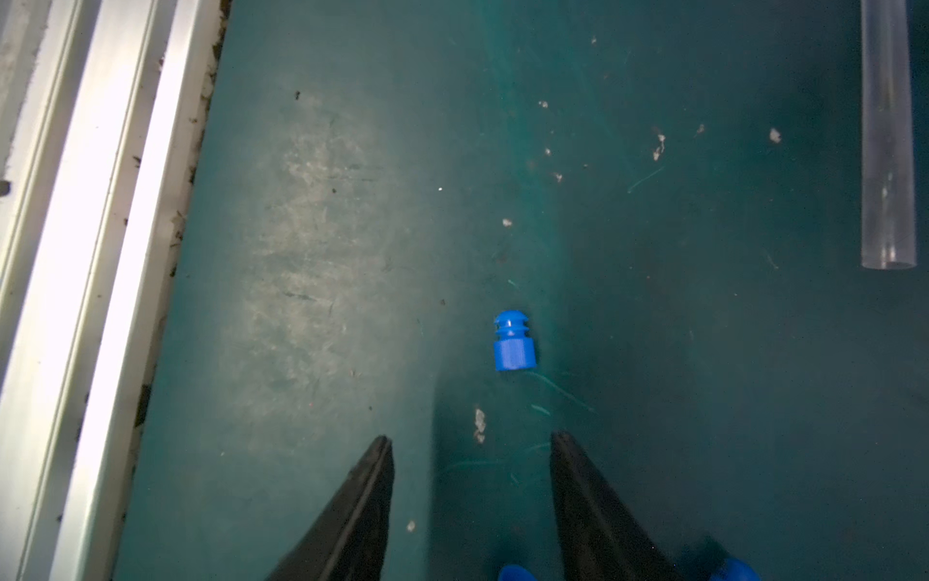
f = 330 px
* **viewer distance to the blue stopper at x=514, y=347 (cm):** 12.9
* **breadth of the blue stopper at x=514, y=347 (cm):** 1.4
